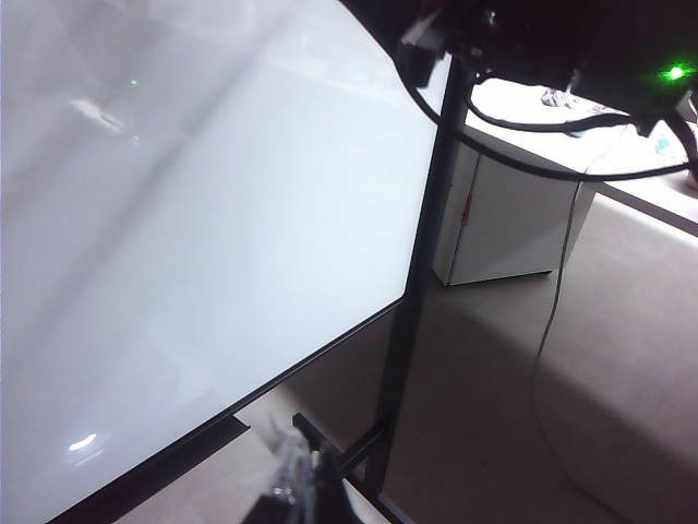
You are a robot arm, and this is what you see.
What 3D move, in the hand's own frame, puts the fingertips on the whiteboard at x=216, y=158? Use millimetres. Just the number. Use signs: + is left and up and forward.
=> (108, -41, 326)
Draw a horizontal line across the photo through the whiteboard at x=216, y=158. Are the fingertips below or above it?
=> below
